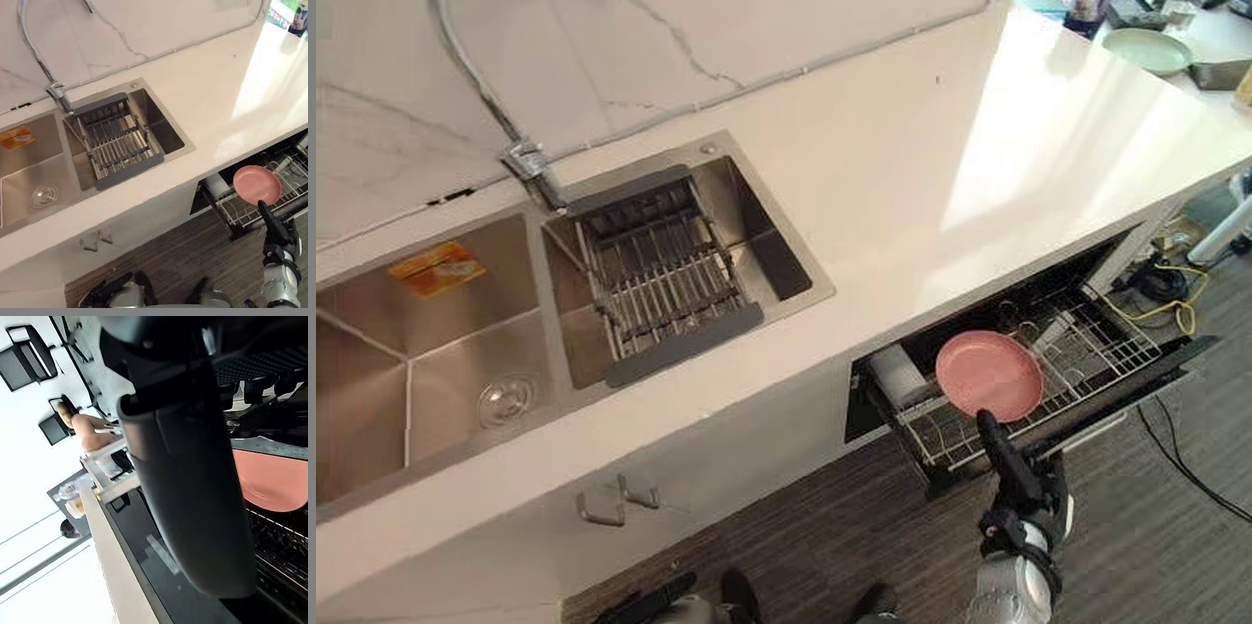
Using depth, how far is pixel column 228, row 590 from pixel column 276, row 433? 11.1 centimeters
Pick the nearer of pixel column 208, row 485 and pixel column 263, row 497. pixel column 208, row 485
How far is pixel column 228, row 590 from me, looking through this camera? 6.3 centimeters
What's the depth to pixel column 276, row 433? 12.9 centimeters
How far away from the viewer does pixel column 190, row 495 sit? 5.7 centimeters
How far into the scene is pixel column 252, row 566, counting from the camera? 6.3 centimeters
